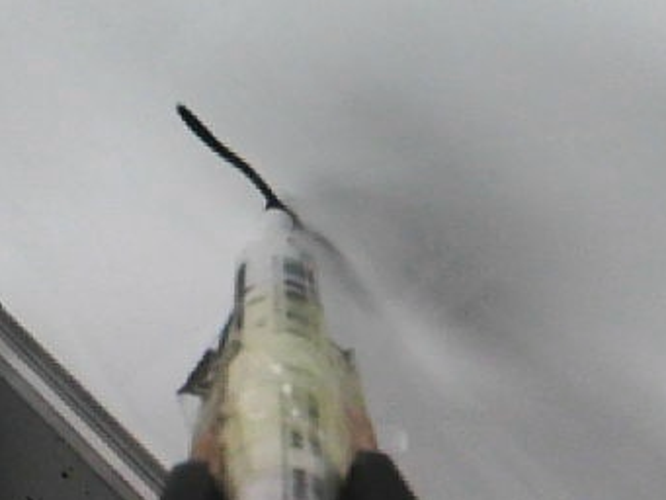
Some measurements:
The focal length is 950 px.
Question: Work out whether point (x=325, y=96) or the white marker barrel located at (x=290, y=469) is the more distant one. Tell me briefly.
Answer: Probably point (x=325, y=96).

Question: What's the distance to point (x=22, y=229) from the camera position? (Unit: m) Tell me briefly.
Answer: Approximately 0.239 meters.

Question: How far apart, point to point, are the white marker barrel located at (x=290, y=469) and point (x=86, y=184)? (Unit: m) Tell me briefly.
Answer: roughly 0.125 meters

Question: How long would a straight line from point (x=166, y=223) to point (x=22, y=229) be? (Unit: m) Tell me briefly.
Answer: That's roughly 0.054 meters.

Question: I'd like the distance from the camera to point (x=622, y=131). (Unit: m) Tell me briefly.
Answer: 0.141 meters, roughly.

